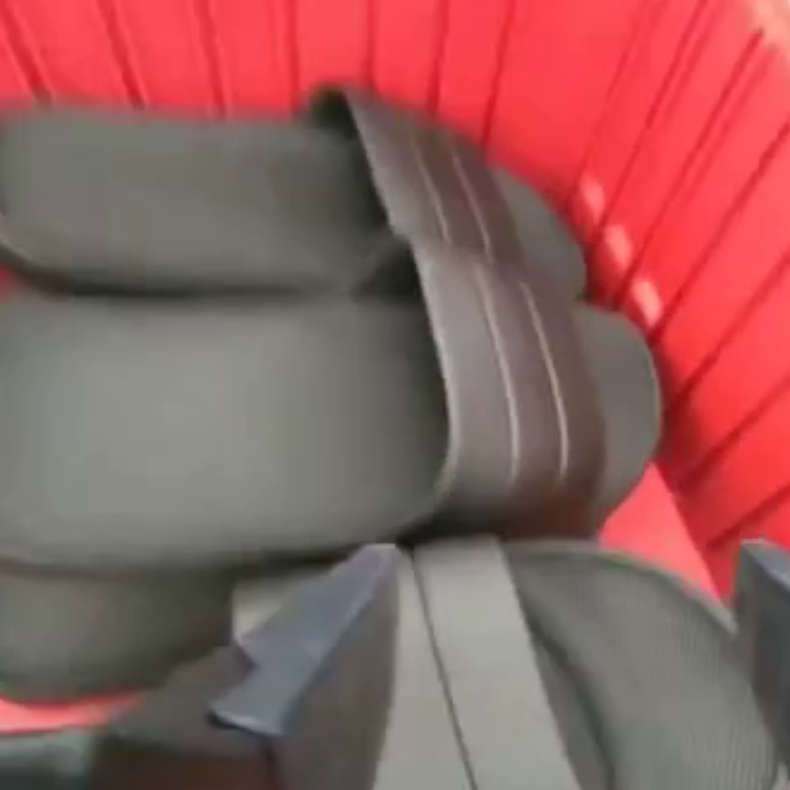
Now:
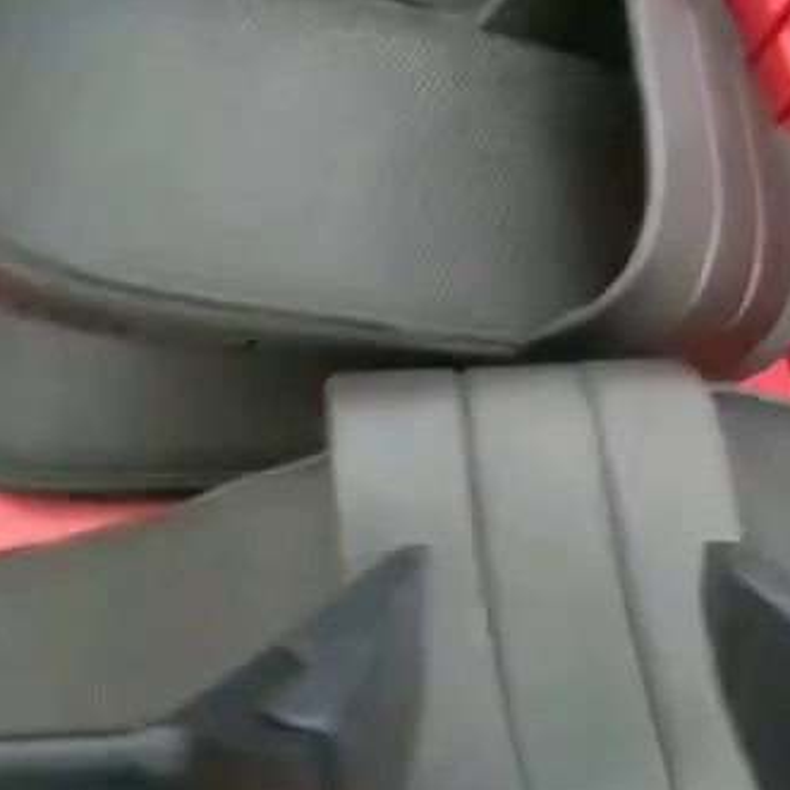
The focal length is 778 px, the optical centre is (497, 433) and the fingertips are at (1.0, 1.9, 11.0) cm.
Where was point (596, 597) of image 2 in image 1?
[435, 737]
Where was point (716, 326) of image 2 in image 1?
[545, 491]
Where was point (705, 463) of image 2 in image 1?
[508, 622]
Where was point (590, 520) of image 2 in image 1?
[426, 678]
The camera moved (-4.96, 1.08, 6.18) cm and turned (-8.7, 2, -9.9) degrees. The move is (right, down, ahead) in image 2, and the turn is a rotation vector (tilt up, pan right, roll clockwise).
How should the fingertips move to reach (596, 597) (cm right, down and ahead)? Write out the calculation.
In image 1: (435, 737)
Lens distortion: small
With the camera's turn undone = (435, 737) rotated by (8.7, -2, 9.9) degrees = (372, 592)
Shift in x = 372 - 596 = -224 px
Pixels from centre = 372 - 497 = -125 px
Depth = (focal length * move right - pixels from centre * move ahead) / shift = (778 * (-4.96) - (-125) * 6.18) / (-224) = (-3858.88 - (-772.5)) / (-224) = -3086.38 / (-224) = 13.8 cm
Right of the camera = (x - centre x) * depth / focal length = (596 - 497) * 13.8 / 778 = 1.8 cm
Down from the camera = (y - centre y) * depth / focal length = (597 - 433) * 13.8 / 778 = 2.9 cm
From the fingertips = (right, down, depth) - fingertips = (1.8, 2.9, 13.8) - (1.0, 1.9, 11.0) = (0.8, 1.0, 2.8) cm
If I closed now, would that point be between the fingertips? no
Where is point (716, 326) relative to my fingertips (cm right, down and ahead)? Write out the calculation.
In image 1: (545, 491)
Lens distortion: small
With the camera's turn undone = (545, 491) rotated by (8.7, -2, 9.9) degrees = (517, 378)
Shift in x = 517 - 716 = -199 px
Pixels from centre = 517 - 497 = 20 px
Depth = (focal length * move right - pixels from centre * move ahead) / shift = (778 * (-4.96) - 20 * 6.18) / (-199) = (-3858.88 - 123.6) / (-199) = -3982.48 / (-199) = 20.0 cm
Right of the camera = (x - centre x) * depth / focal length = (716 - 497) * 20.0 / 778 = 5.6 cm
Down from the camera = (y - centre y) * depth / focal length = (326 - 433) * 20.0 / 778 = -2.8 cm
From the fingertips = (right, down, depth) - fingertips = (5.6, -2.8, 20.0) - (1.0, 1.9, 11.0) = (4.6, -4.7, 9.0) cm
If I closed now, would that point be between the fingertips? no
